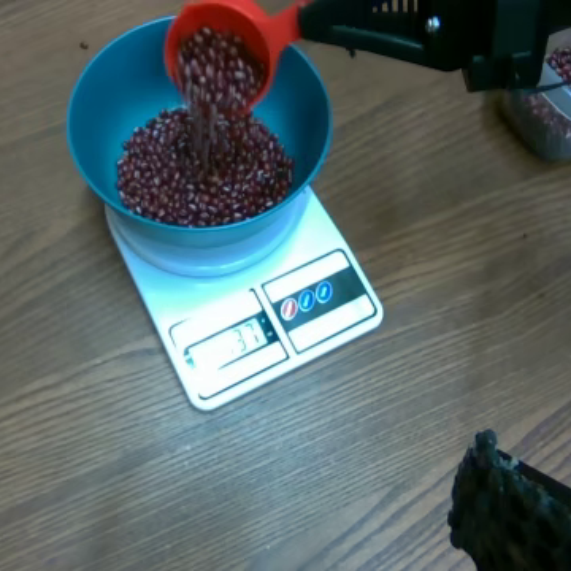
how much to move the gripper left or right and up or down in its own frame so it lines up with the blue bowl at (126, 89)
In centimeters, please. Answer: left 6.8 centimeters, then up 3.7 centimeters
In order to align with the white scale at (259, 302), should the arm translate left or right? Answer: right
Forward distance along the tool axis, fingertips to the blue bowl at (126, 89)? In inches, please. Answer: 12.8 inches
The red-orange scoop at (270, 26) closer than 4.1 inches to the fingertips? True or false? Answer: false
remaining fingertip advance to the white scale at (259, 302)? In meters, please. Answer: 0.254 meters
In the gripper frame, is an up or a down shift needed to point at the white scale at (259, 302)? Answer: down
